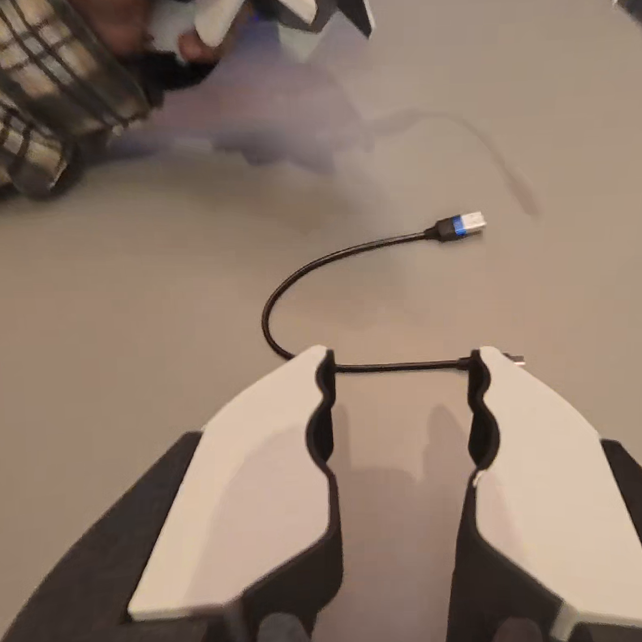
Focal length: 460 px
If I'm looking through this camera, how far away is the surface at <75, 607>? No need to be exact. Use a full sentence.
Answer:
The z-distance from the camera to the surface at <75, 607> is 6 centimeters.
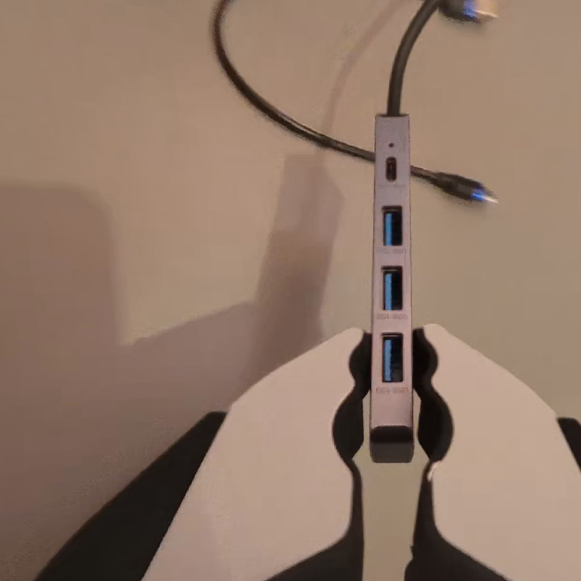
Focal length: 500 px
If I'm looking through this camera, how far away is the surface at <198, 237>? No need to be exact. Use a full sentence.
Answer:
The z-distance from the camera to the surface at <198, 237> is 21 centimeters.
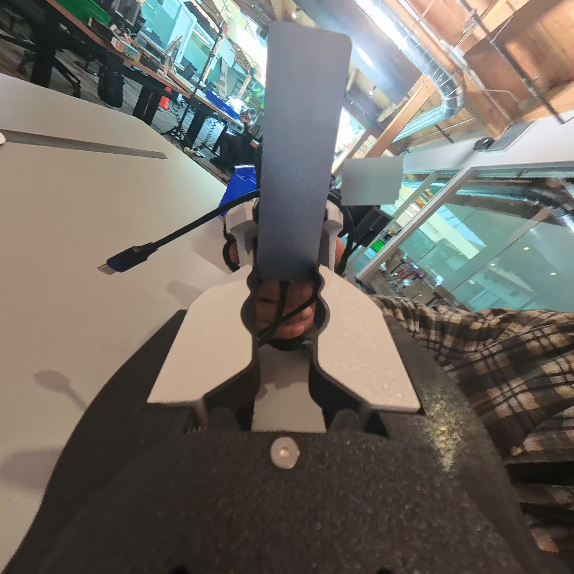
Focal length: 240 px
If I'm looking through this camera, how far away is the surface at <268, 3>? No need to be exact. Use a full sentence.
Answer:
The z-distance from the camera to the surface at <268, 3> is 477 centimeters.
